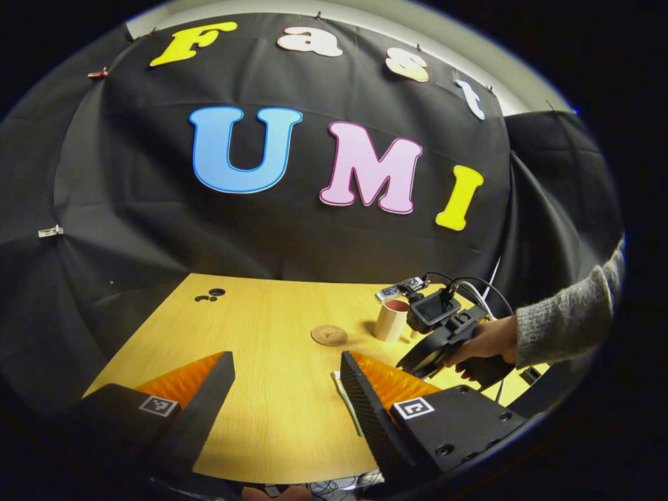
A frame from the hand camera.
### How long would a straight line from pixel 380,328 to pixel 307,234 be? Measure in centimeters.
40.1 cm.

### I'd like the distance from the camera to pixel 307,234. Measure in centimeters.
72.1 cm.

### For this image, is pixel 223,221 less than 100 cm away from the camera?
Yes.

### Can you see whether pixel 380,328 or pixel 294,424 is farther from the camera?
Pixel 380,328.

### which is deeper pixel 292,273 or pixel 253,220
Pixel 292,273.

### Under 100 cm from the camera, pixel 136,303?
Yes.

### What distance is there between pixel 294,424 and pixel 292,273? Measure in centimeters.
58.2 cm.

